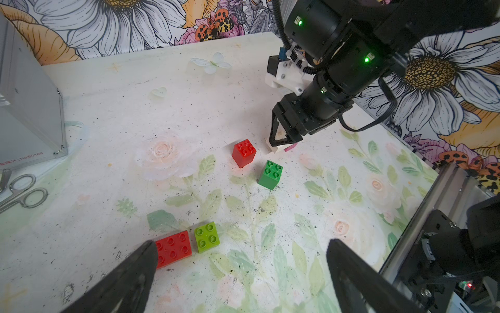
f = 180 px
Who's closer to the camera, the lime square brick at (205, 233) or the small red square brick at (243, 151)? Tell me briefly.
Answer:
the lime square brick
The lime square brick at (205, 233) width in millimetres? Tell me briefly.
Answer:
My estimate is 31 mm.
